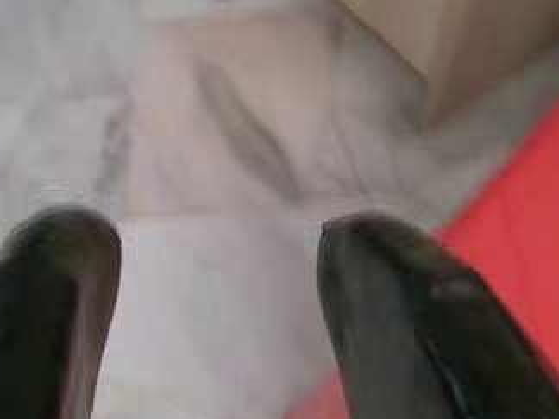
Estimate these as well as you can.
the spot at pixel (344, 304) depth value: 3.6 inches
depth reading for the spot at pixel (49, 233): 3.2 inches
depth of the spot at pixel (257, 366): 30.4 inches
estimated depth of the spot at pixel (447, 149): 35.3 inches
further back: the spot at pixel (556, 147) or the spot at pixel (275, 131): The spot at pixel (275, 131)
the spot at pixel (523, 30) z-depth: 33.4 inches
